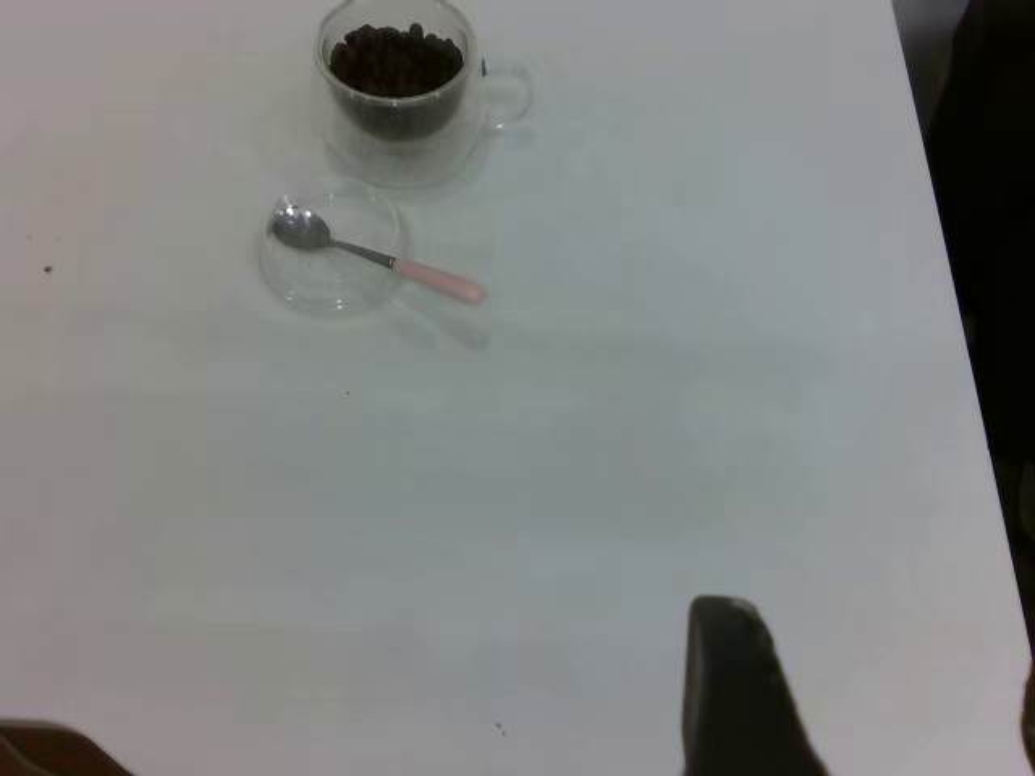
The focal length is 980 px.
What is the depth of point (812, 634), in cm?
46.5
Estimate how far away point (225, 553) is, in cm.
47.0
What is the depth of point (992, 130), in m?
0.88
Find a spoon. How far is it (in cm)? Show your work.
Location: (296, 225)
Edges: (273, 218), (480, 301)
Span in the image = √((480 - 273)² + (301 - 218)²) = 223 px
Real span ≈ 12.9 cm
Distance = focal length × real span / span in the image = 980 × 12.9 / 223 = 56.7 cm
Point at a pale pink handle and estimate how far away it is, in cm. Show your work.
Location: (458, 286)
Edges: (393, 265), (483, 295)
Span in the image = √((483 - 393)² + (295 - 265)²) = 95 px
Real span ≈ 5.4 cm
Distance = focal length × real span / span in the image = 980 × 5.4 / 95 = 55.7 cm
